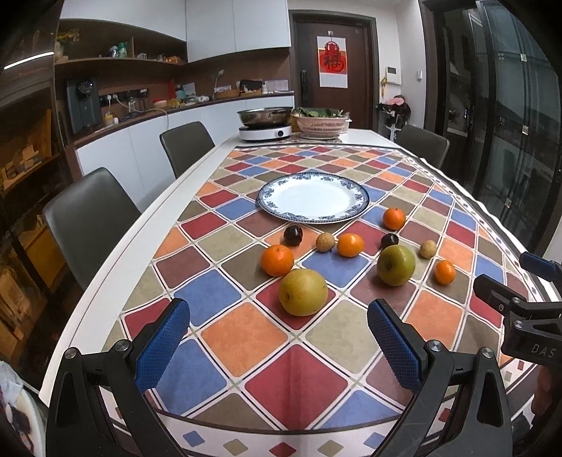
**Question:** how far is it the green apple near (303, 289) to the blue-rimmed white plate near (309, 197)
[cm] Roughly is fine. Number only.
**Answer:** 26

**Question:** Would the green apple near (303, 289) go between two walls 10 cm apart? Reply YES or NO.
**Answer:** YES

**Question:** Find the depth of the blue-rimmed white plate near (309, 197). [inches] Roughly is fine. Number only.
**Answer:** 17

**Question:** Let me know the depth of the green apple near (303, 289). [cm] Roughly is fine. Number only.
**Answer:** 20

